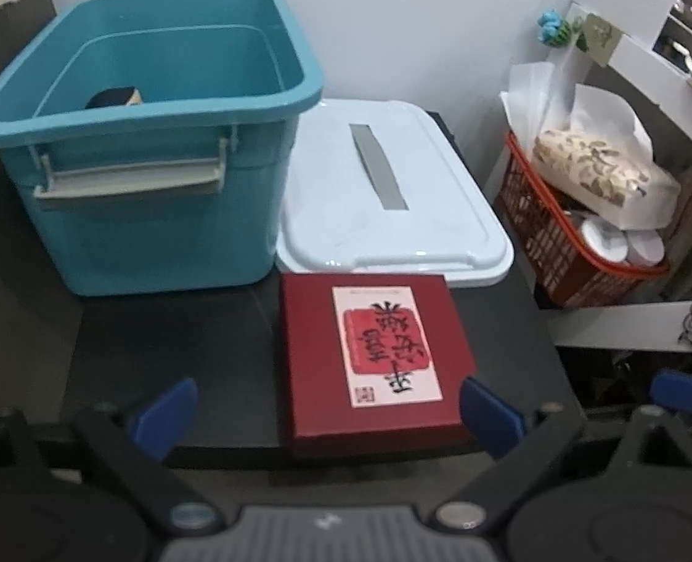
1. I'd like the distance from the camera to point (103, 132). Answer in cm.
18.0 cm
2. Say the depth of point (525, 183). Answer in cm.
44.3 cm
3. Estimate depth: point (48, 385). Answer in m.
0.248 m
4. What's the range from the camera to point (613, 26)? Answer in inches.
14.2 in
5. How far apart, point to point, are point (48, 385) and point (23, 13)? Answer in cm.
29.8 cm
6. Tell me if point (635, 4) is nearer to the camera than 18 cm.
no
